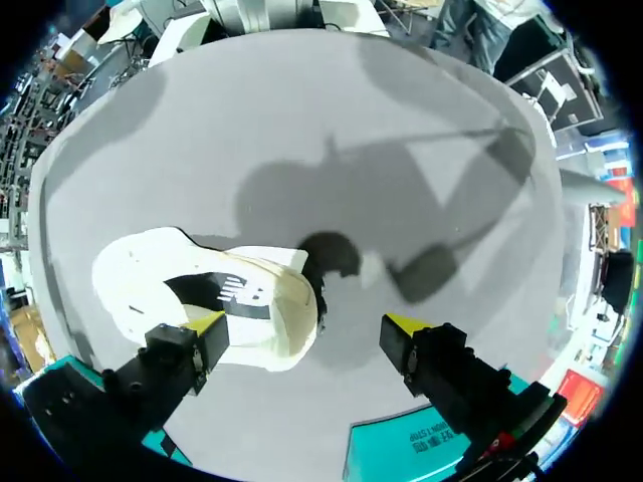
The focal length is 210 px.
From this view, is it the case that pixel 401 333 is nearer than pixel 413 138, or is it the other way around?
pixel 401 333

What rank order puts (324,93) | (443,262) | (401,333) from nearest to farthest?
(401,333)
(324,93)
(443,262)

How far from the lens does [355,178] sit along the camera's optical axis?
0.219 m

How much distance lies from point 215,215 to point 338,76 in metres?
0.225

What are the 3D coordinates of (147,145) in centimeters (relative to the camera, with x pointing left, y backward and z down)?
(22.6, -19.8, -12.8)

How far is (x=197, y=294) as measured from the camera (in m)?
0.201

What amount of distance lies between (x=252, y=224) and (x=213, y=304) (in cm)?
9.6

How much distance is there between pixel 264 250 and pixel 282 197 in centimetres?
5.8

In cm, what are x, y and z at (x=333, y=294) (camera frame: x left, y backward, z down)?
(-2.0, -22.6, 5.9)

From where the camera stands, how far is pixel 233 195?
21.3 centimetres

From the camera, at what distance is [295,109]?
209 mm

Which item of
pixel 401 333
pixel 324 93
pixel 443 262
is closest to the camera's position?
pixel 401 333

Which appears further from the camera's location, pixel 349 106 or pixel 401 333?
pixel 349 106

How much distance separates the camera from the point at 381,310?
23.1cm

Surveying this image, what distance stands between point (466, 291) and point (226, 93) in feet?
1.356

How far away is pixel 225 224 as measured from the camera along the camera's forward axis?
214mm

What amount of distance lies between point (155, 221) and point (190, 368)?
8.77 inches

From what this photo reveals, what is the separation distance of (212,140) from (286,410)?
371 mm

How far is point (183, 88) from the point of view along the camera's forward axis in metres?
0.195

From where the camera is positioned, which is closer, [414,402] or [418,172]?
[418,172]

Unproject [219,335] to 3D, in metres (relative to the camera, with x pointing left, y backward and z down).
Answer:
(0.048, -0.092, 0.048)

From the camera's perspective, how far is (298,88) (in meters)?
0.207

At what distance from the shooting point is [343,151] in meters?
0.216
